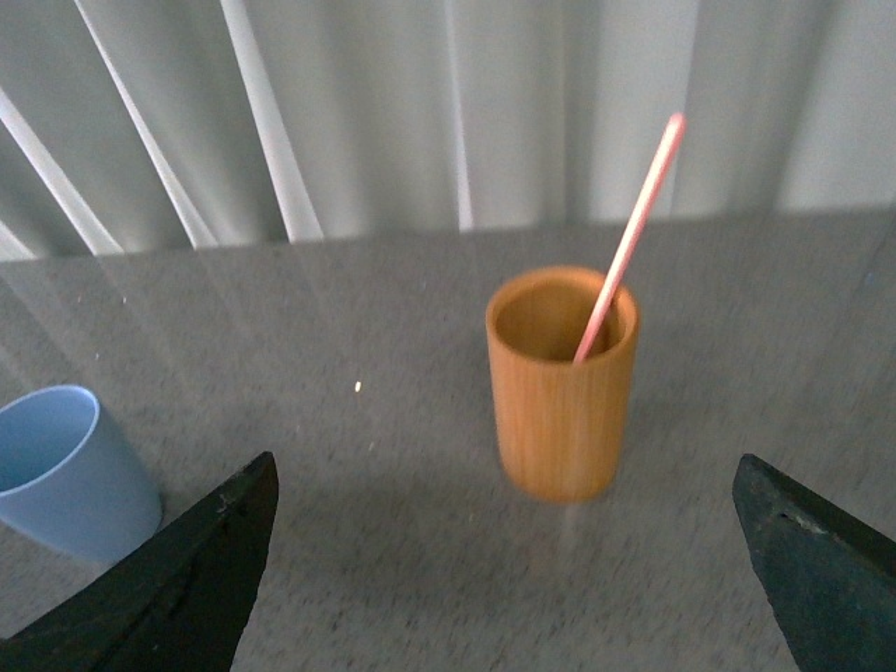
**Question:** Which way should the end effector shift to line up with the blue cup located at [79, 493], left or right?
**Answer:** Easy: left.

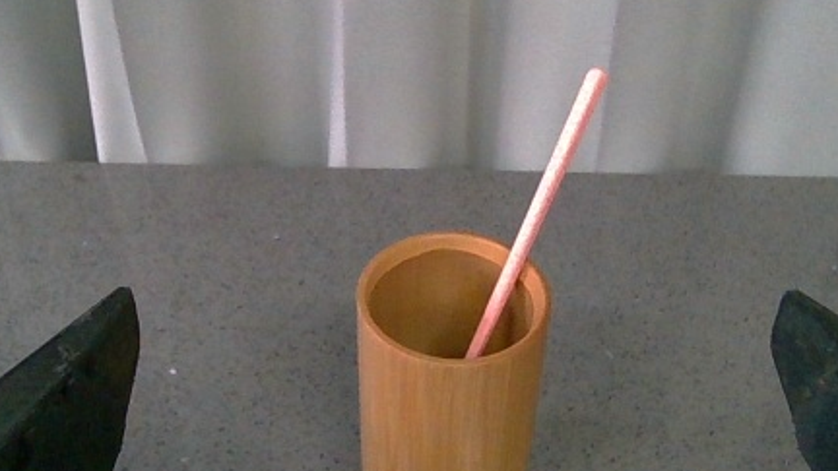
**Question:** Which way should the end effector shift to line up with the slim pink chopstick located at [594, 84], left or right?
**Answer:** Easy: right.

